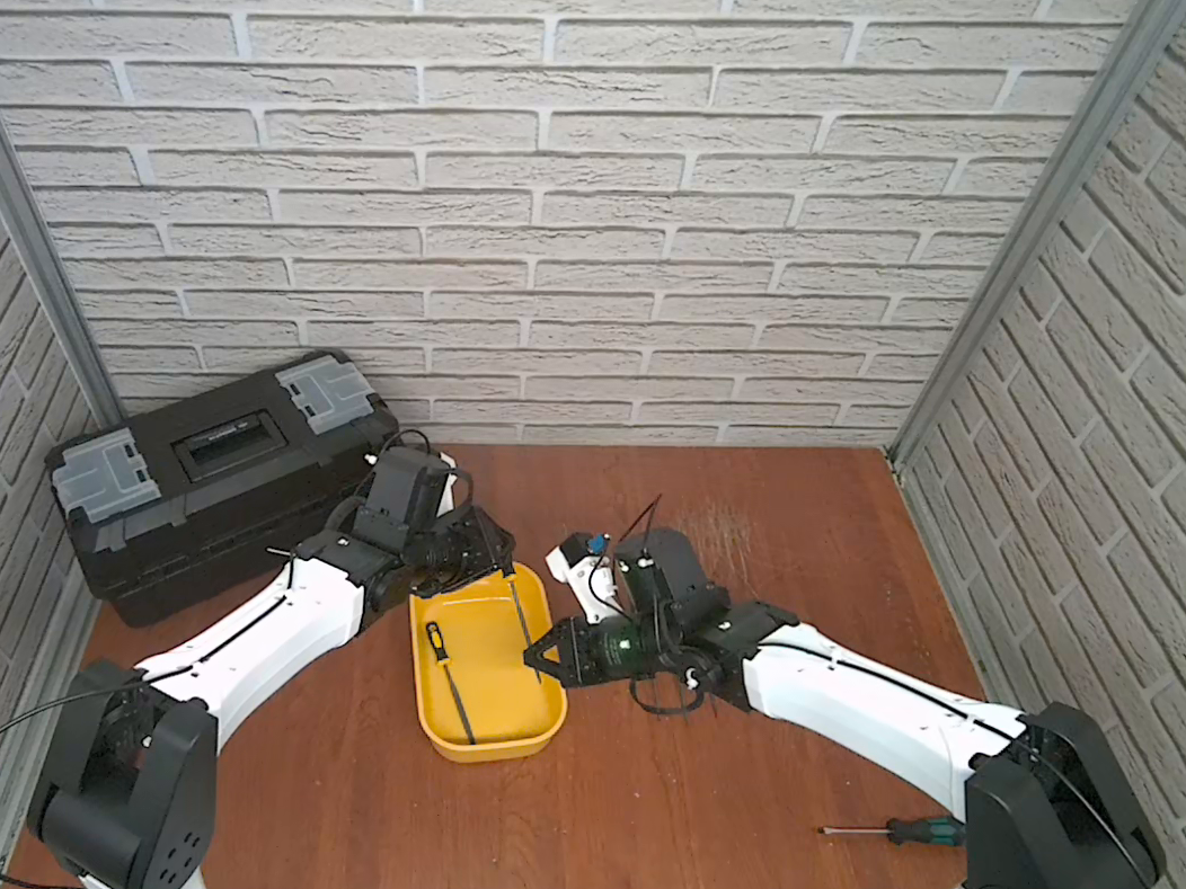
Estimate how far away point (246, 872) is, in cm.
84.6
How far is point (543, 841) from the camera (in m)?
0.871
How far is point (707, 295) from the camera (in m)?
1.075
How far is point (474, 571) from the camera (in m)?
0.788
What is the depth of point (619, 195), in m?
0.968
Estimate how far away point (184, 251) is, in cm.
101.6
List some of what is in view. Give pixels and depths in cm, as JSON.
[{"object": "black plastic toolbox", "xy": [198, 505], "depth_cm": 94.1}]
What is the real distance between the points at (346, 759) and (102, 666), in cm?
47.4
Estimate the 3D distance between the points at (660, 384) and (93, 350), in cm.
79.6
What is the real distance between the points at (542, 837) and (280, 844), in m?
0.279
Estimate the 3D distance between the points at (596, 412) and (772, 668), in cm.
68.7
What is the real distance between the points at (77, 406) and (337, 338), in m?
0.379
